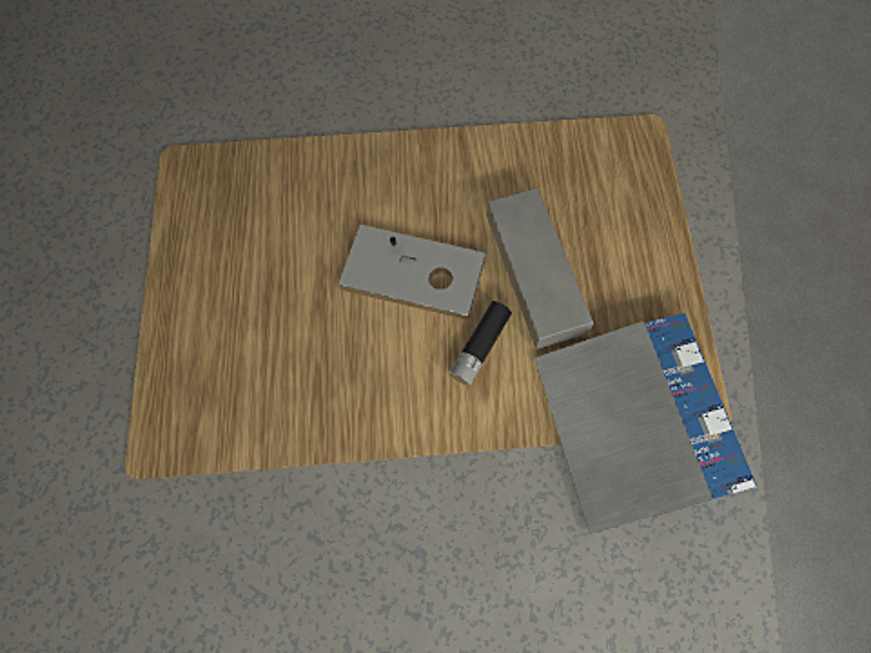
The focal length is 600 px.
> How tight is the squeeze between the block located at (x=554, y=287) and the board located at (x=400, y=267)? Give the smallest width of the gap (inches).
0.5
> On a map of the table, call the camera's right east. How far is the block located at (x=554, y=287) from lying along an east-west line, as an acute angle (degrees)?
74
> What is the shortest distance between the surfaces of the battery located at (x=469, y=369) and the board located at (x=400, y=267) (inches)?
0.4
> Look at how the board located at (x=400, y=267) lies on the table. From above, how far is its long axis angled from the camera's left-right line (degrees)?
16
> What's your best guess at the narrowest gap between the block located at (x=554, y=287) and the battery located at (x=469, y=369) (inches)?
0.4
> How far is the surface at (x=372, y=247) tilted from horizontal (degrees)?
0
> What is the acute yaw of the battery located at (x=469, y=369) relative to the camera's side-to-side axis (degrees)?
59
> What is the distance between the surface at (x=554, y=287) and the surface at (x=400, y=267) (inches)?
4.8
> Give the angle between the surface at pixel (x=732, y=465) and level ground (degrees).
0
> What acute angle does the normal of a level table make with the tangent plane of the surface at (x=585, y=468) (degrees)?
74
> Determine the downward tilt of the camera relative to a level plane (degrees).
70
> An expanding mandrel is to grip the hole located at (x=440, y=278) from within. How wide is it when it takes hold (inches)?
0.7
